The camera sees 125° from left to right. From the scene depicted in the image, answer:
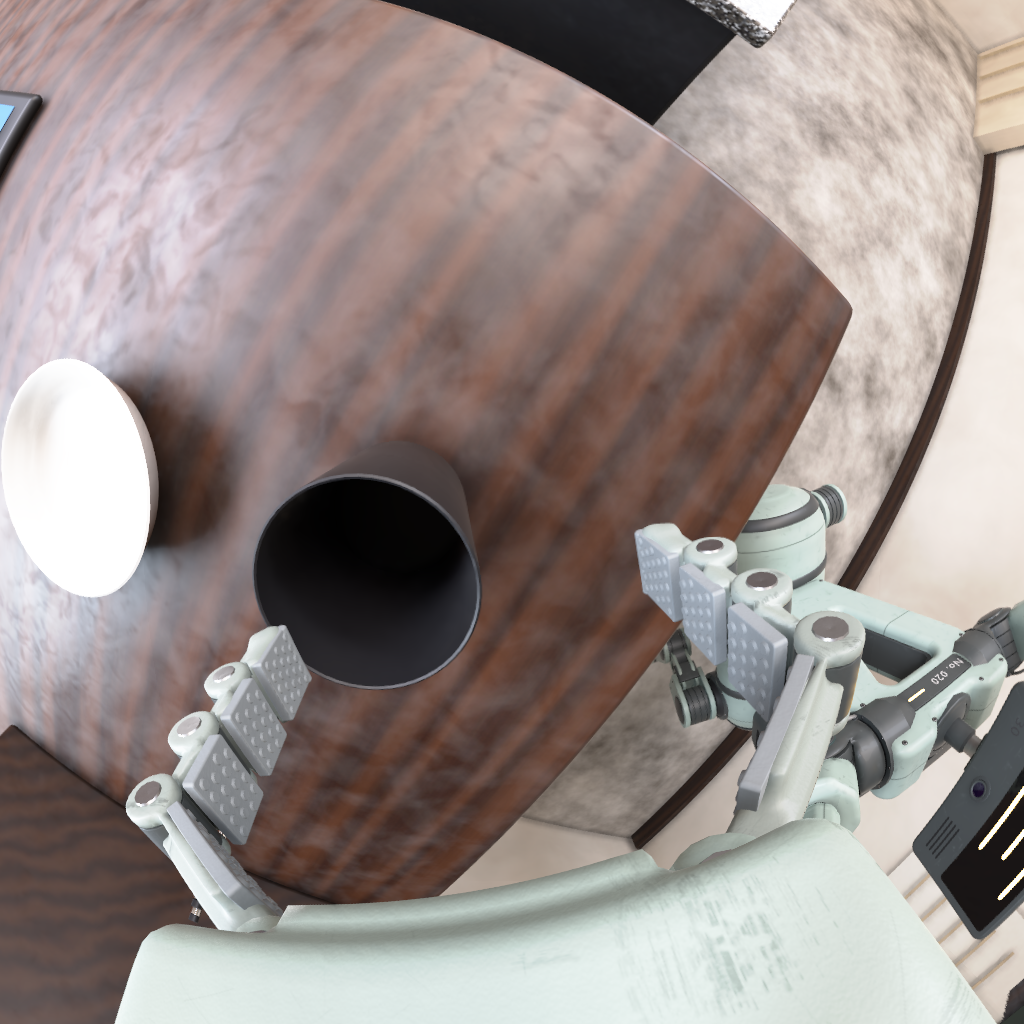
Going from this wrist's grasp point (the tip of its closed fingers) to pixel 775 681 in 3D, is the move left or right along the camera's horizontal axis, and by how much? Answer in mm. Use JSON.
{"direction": "right", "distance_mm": 68}

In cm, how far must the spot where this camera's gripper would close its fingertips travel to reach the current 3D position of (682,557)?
6.9

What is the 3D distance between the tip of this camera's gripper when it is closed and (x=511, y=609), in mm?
211

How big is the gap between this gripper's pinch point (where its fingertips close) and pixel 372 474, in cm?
6.7

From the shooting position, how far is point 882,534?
144.4cm

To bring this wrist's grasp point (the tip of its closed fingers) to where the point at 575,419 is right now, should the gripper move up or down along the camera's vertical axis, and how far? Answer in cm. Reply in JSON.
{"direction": "up", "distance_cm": 9.5}

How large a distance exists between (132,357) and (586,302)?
344mm

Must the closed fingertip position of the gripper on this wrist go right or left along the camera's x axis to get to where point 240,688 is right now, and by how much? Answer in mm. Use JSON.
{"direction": "left", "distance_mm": 57}

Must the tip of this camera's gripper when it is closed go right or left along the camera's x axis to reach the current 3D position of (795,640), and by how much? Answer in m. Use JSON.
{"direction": "right", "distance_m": 0.069}

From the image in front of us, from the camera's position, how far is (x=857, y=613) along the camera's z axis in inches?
24.76

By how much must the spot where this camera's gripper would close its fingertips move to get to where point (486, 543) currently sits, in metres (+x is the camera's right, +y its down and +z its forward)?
(-0.003, -0.009, 0.190)

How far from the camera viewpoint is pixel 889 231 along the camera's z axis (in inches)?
47.49

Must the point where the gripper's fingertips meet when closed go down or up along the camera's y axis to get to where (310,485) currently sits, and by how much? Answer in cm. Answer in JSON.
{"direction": "up", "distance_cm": 4.2}

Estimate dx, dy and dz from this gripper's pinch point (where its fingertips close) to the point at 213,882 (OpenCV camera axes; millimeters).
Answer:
(-33, 28, -98)

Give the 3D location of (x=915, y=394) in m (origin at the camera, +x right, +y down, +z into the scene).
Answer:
(1.669, -0.486, 1.399)

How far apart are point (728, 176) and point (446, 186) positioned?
55.41 inches

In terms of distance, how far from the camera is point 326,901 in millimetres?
434

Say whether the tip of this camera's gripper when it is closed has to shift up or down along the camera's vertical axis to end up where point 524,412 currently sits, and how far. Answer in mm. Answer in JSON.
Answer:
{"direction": "up", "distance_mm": 99}

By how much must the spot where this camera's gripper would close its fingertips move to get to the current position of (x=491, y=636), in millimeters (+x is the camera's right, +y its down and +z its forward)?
(-1, 65, 210)

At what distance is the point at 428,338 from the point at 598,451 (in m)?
0.14
